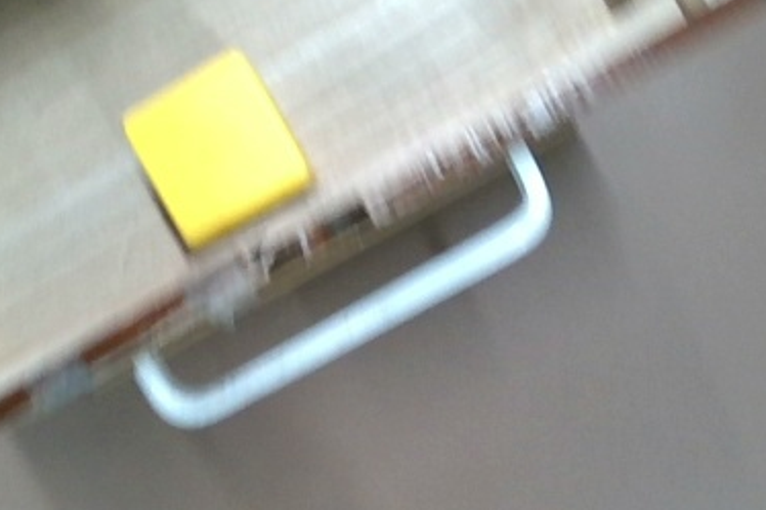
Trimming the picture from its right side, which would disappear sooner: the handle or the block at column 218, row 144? the handle
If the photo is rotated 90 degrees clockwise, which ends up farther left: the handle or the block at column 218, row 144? the handle
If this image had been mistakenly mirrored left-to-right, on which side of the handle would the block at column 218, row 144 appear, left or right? right
